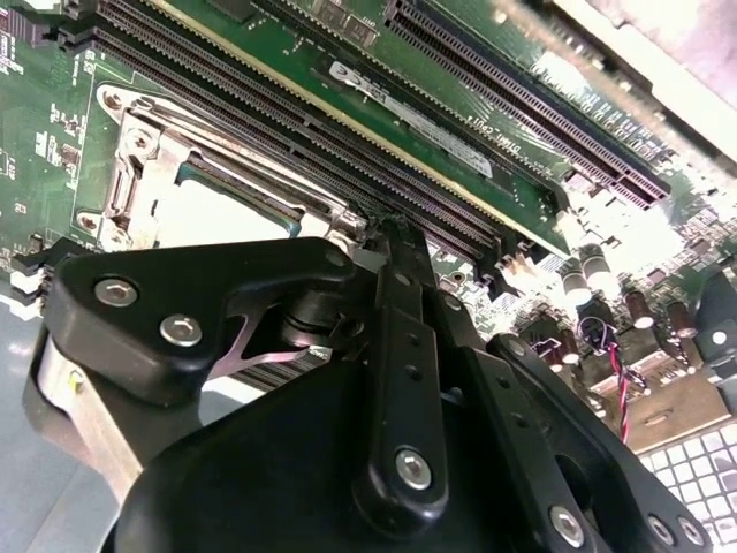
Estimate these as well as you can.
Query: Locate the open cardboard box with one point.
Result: not in this picture
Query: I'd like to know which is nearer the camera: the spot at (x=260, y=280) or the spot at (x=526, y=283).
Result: the spot at (x=260, y=280)
